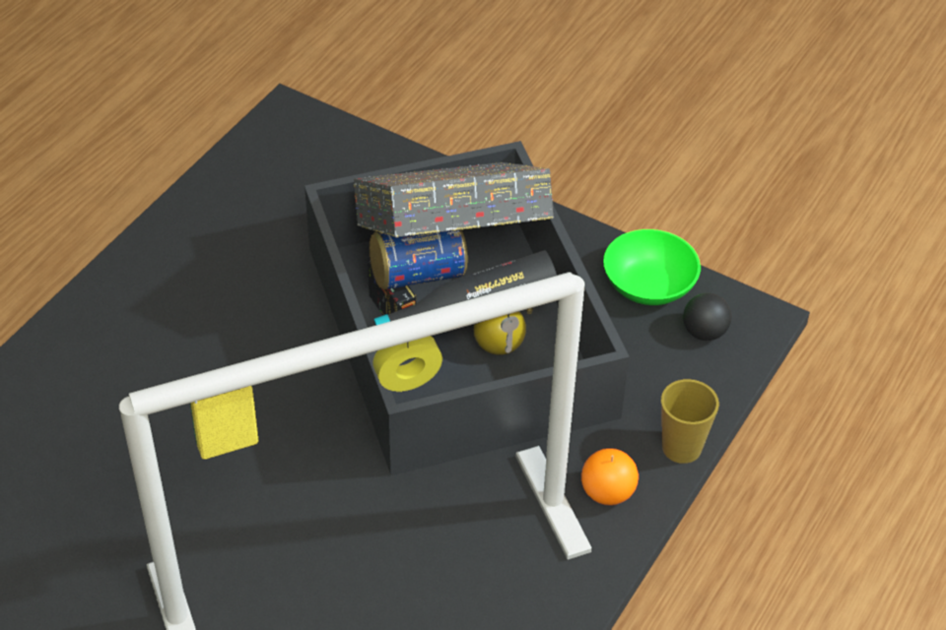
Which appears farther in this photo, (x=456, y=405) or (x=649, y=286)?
(x=649, y=286)

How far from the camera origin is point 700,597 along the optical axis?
2.991 metres

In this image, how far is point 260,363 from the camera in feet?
5.432

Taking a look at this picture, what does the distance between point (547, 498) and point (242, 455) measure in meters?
0.379

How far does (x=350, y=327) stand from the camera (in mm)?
2115

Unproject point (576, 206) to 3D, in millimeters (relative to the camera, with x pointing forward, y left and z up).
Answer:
(3638, -222, 233)

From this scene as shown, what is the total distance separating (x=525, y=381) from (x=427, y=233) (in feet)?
0.845

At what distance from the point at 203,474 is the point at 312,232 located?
0.375 m

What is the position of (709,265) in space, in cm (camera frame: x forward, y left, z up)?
(352.8, -49.0, 10.3)

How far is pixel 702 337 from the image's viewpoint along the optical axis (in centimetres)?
219.0

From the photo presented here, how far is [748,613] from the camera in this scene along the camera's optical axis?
2.970 metres

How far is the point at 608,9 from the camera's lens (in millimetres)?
4088

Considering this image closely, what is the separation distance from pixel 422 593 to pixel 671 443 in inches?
14.05

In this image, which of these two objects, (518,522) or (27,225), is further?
(27,225)

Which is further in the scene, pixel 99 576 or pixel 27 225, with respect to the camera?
pixel 27 225

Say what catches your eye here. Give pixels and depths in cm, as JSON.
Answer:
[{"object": "sponge", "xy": [225, 422], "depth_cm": 170.1}, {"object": "can", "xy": [417, 258], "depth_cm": 213.6}]

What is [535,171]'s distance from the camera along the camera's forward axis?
2.106 m

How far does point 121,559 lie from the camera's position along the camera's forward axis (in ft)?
6.490
